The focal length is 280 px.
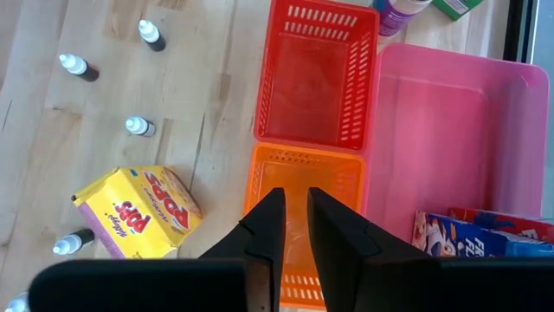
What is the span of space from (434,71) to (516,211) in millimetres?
183

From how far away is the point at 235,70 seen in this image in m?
0.333

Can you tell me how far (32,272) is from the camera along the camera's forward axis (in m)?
0.300

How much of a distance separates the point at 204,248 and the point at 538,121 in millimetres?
389

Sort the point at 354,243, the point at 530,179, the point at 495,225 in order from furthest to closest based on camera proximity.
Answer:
the point at 530,179
the point at 495,225
the point at 354,243

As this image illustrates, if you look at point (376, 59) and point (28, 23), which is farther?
point (28, 23)

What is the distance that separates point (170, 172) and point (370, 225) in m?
0.263

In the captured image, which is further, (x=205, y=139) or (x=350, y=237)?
(x=205, y=139)

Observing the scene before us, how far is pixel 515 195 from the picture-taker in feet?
1.037

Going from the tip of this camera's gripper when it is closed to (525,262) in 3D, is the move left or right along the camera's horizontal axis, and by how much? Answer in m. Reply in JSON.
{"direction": "right", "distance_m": 0.021}

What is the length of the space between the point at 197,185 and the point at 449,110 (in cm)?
32.1

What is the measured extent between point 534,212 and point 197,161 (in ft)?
1.218

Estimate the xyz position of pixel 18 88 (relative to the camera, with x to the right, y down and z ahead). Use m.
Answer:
(-0.286, -0.074, 0.309)

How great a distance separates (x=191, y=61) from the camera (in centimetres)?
32.9

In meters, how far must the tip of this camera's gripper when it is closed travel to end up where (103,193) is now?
0.154

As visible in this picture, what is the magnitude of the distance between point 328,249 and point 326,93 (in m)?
0.281

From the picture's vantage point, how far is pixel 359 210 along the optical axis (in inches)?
10.76

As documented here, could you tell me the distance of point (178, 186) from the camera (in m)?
0.292

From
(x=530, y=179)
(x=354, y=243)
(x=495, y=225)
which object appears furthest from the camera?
(x=530, y=179)

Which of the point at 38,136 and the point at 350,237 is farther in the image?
the point at 38,136

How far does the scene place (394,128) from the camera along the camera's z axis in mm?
345

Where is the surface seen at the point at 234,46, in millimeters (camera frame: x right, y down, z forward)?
(-50, -130, 334)

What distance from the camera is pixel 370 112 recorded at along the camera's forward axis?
0.918 feet

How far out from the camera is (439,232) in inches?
11.52

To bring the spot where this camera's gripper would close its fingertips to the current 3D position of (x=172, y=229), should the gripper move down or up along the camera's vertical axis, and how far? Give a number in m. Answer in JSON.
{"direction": "down", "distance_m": 0.038}

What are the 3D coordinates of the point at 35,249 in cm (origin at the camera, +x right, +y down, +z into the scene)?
(-26.0, 10.1, 30.2)

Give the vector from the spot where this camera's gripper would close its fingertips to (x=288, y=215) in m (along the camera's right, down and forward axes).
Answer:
(0.004, 0.050, 0.217)
